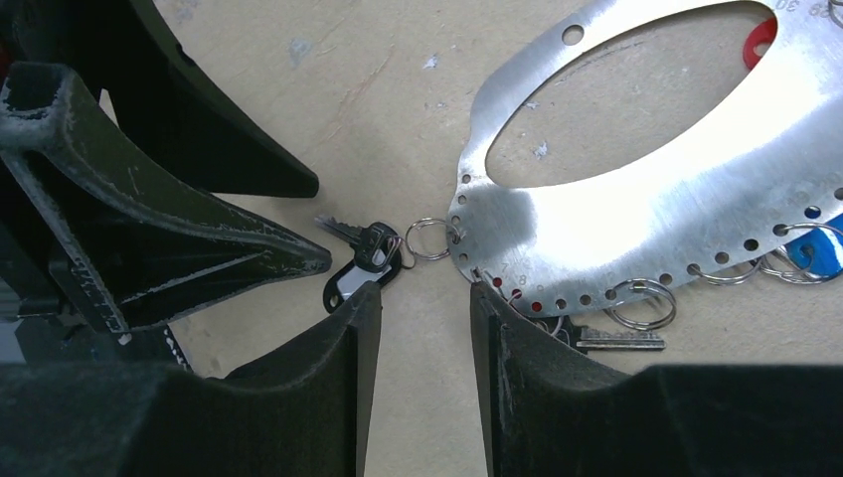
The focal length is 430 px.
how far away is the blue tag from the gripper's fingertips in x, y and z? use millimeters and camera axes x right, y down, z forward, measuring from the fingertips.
(131, -16, -8)
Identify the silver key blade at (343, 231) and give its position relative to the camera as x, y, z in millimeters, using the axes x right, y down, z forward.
(-44, -8, 219)
